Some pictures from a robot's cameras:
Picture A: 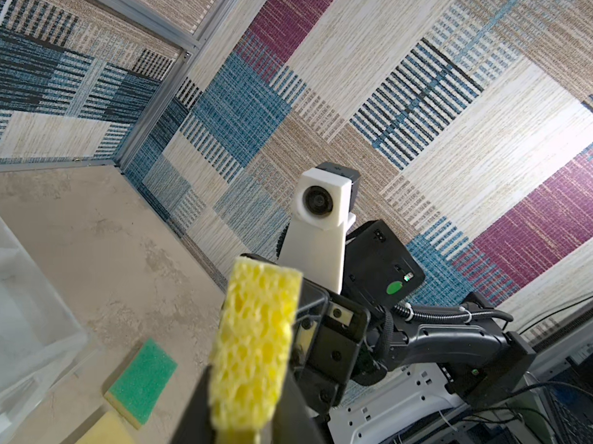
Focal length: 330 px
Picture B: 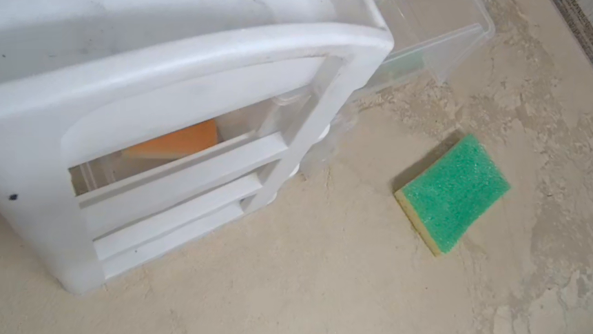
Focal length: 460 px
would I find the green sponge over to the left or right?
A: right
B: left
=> A
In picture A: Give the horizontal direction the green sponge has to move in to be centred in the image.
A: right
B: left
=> A
